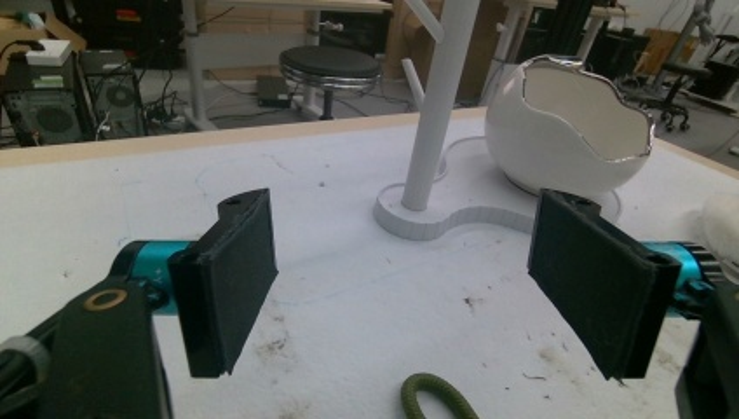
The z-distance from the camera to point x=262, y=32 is 67 in.
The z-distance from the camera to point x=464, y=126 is 20 in.
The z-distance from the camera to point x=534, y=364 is 8 in.
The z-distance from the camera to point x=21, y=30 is 65 in.
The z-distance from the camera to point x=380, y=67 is 45 in.
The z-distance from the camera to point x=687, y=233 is 14 in.
